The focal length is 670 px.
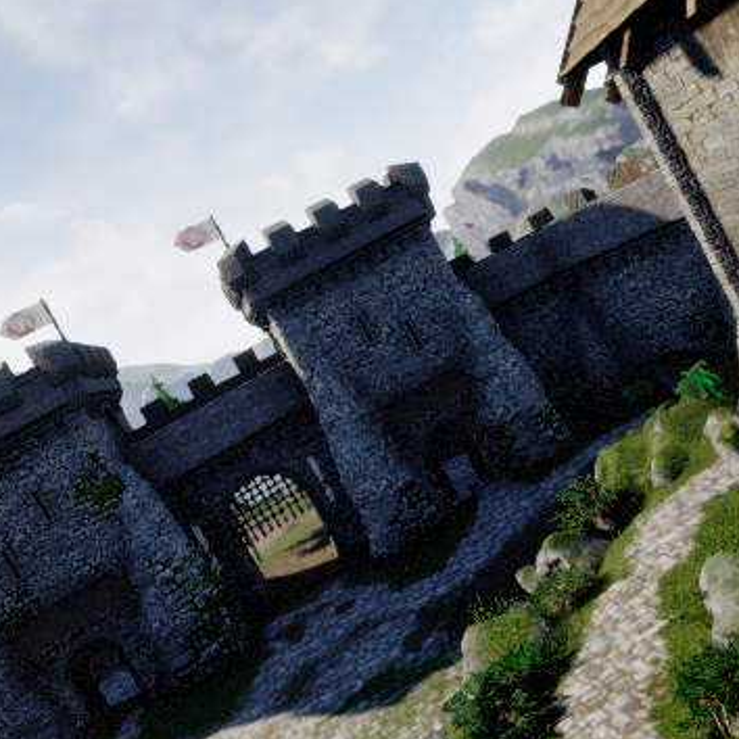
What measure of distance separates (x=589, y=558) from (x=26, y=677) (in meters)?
26.6

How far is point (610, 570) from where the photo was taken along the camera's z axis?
59.4ft

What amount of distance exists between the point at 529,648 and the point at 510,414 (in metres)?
20.7

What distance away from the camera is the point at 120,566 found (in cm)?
3283

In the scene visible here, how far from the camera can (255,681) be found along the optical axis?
2906 cm

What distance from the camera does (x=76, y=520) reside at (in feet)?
106

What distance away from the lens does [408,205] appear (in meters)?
34.9

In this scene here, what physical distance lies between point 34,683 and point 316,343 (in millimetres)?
20187

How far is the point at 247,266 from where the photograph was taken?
3312 cm

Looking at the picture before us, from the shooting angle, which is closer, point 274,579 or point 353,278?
point 353,278

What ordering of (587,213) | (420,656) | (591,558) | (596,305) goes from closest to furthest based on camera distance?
(591,558)
(420,656)
(587,213)
(596,305)

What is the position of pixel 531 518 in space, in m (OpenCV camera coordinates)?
(7.09, 6.38, 29.39)

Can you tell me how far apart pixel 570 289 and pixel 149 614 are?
91.4ft

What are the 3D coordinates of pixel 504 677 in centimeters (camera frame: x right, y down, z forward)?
(290, 649, 1465)

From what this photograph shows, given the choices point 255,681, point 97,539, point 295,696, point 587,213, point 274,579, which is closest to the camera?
point 295,696

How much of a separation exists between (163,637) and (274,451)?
1035 cm

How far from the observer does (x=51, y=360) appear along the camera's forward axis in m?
31.3

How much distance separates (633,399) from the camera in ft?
119

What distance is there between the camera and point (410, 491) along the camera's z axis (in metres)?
34.5

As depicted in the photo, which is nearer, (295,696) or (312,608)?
(295,696)

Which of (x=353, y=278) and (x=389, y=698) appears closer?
(x=389, y=698)

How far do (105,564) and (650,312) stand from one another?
30.5 meters

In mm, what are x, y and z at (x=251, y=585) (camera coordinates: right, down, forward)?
(-6259, 11437, 36999)
